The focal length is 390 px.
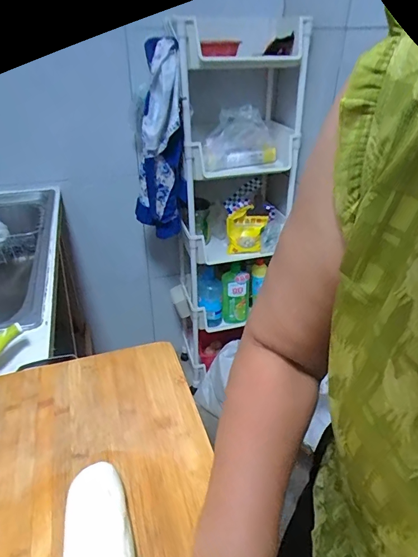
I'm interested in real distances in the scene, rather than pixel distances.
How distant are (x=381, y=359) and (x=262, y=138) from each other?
1052mm

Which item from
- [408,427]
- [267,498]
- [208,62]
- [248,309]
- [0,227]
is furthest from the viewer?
[248,309]

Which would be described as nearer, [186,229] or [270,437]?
[270,437]

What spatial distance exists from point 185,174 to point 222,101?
23.2 centimetres

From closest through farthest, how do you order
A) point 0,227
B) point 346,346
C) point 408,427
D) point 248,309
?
point 408,427 → point 346,346 → point 0,227 → point 248,309

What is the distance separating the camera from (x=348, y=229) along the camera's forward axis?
243 mm

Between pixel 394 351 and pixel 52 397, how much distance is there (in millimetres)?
425

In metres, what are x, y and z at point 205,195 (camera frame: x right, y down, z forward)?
(-0.012, -0.276, 1.290)

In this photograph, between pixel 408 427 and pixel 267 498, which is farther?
pixel 267 498

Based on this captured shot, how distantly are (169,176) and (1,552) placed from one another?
2.881 feet

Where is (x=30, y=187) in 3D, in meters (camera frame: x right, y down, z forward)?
(-0.528, -0.268, 1.148)

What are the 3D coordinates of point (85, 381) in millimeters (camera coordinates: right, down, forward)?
(-165, 138, 518)

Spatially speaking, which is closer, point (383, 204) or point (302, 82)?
point (383, 204)

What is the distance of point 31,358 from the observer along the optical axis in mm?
612

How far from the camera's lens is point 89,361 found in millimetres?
548

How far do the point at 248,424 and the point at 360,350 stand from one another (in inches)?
5.46

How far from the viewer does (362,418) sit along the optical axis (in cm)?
23.2

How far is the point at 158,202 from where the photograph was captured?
1088 millimetres

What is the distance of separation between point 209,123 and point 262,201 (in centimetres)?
30.4

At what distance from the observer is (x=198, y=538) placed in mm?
290

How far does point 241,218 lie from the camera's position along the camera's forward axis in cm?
123.9

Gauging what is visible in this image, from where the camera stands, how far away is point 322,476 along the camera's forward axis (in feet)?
1.405

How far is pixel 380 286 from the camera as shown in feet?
0.757
